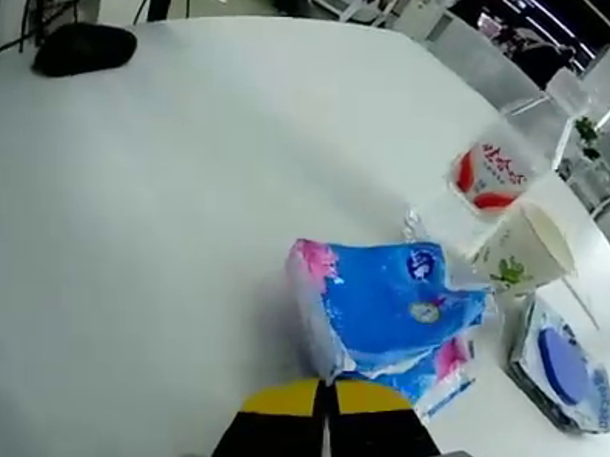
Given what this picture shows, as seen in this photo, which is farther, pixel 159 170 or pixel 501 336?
pixel 501 336

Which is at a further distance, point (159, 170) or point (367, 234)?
point (367, 234)

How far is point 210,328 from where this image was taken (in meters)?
0.155

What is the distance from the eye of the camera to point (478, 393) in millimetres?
193

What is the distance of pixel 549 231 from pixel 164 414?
0.292 m

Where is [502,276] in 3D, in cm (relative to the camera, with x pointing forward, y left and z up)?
(21.4, -15.1, -3.6)

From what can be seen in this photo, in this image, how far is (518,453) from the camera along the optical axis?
16.9cm

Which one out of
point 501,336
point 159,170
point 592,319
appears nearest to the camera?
point 159,170

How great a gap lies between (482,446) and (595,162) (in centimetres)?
329.0

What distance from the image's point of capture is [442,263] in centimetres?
17.9

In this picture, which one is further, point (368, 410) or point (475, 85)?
point (475, 85)

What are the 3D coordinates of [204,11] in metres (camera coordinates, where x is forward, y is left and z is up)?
(2.346, 0.936, 1.939)

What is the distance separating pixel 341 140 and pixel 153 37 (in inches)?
9.79

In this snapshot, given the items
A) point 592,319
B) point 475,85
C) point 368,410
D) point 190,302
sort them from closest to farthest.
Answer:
point 368,410 < point 190,302 < point 592,319 < point 475,85

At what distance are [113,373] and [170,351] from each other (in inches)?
1.24

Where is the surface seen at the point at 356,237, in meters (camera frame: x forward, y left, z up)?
(0.236, -0.038, -0.007)

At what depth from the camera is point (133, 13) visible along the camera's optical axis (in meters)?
1.367

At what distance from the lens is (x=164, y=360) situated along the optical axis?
135 millimetres

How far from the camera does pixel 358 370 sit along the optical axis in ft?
0.412

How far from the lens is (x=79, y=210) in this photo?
158 mm

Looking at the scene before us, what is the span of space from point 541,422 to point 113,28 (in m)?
0.547

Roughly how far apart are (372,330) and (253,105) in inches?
8.96

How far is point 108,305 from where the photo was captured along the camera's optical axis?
138mm
